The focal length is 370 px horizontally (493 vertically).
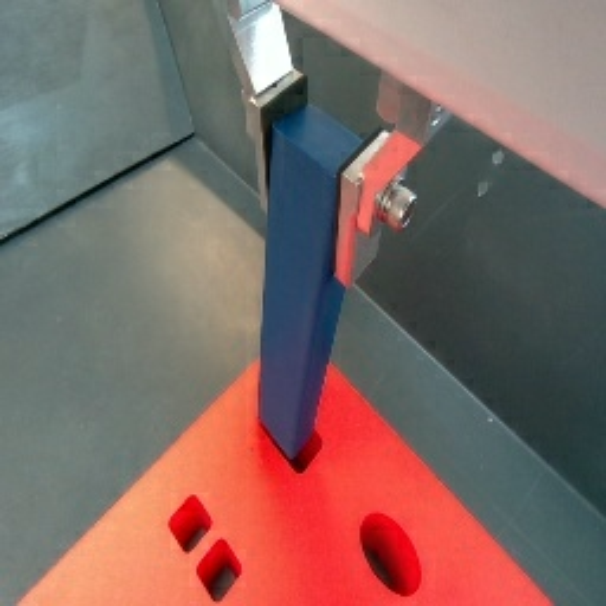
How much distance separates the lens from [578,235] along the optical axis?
0.244 m

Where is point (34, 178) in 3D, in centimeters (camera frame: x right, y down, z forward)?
(-25.9, -9.2, 36.1)

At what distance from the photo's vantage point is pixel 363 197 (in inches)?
4.44

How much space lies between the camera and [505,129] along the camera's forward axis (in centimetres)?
6.7

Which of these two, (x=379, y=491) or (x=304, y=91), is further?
(x=379, y=491)

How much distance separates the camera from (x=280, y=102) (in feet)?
0.413

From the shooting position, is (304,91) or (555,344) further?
(555,344)

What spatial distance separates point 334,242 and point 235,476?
0.134 metres

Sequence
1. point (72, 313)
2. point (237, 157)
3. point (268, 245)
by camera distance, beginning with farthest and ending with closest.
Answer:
point (237, 157) → point (72, 313) → point (268, 245)

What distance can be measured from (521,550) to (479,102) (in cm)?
27.9

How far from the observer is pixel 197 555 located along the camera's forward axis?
0.192m

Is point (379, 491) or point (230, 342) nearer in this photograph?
point (379, 491)

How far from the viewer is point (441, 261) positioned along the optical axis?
308 mm

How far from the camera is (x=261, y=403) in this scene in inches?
8.56

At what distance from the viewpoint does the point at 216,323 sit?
1.070 feet

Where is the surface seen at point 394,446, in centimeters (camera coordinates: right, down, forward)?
(6.2, 6.8, 23.4)

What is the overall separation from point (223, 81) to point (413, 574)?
383 millimetres

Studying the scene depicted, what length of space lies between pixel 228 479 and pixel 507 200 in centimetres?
24.0

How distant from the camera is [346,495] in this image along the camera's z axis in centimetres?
21.6

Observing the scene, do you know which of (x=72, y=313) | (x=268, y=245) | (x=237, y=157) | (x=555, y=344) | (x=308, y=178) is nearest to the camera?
(x=308, y=178)

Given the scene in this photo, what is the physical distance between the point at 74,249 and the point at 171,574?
0.263 metres

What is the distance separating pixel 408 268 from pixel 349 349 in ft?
0.246

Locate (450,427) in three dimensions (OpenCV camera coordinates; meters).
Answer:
(0.127, 0.076, 0.301)
